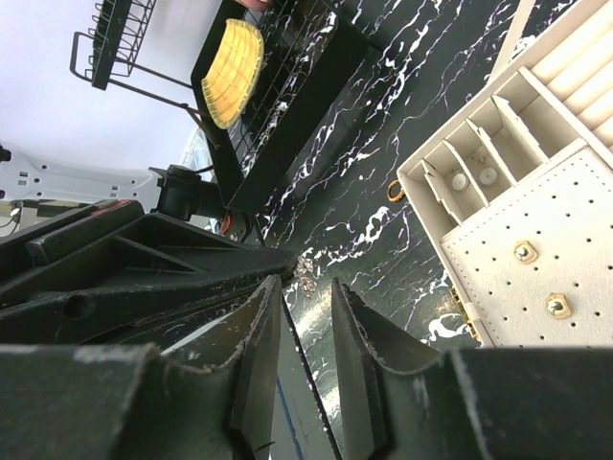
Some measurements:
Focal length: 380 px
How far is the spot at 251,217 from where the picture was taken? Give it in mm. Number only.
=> 622
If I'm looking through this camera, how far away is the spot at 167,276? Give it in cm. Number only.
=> 15.3
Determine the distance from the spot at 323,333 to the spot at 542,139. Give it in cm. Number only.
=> 30.6
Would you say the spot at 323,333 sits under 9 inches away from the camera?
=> no
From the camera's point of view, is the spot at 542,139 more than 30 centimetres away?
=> no
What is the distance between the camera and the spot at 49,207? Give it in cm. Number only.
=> 73.1
